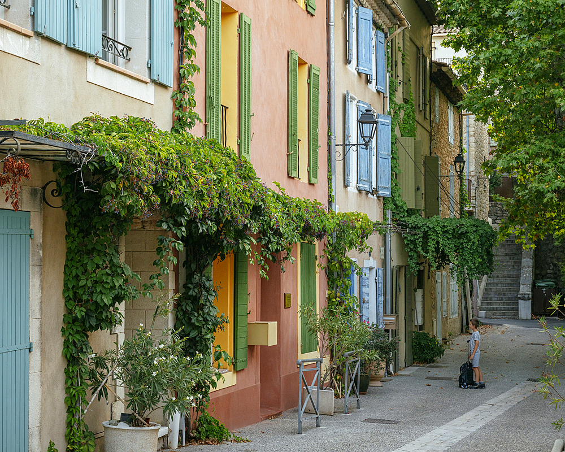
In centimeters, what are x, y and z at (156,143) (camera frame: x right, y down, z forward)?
(-107, -71, 598)

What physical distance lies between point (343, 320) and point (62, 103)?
6906 millimetres

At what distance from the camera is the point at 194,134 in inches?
320

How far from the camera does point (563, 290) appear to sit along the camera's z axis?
29625 mm

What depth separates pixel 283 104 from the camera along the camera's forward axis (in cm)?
1074

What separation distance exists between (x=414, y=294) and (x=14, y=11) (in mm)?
15488

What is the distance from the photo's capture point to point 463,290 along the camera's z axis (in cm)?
2688

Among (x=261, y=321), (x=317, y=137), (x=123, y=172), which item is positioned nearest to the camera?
(x=123, y=172)

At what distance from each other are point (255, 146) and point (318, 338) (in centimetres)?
339

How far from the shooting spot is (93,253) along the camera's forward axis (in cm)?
600

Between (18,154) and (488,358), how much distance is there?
15743 mm

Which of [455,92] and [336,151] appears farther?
[455,92]

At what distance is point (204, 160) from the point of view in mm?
6789

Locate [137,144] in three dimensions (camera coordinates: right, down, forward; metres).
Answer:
(-1.18, -0.66, 5.70)

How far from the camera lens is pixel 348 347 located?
10820 mm

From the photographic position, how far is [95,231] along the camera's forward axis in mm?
6035

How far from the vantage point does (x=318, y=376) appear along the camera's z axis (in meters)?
9.56

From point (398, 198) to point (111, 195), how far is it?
476 inches

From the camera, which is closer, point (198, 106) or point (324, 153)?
point (198, 106)

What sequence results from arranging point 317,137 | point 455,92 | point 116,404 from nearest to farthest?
point 116,404
point 317,137
point 455,92

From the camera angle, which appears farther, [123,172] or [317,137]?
[317,137]

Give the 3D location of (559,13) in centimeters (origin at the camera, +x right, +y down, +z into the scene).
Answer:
(506, -388, 1280)

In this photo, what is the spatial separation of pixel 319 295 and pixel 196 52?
223 inches
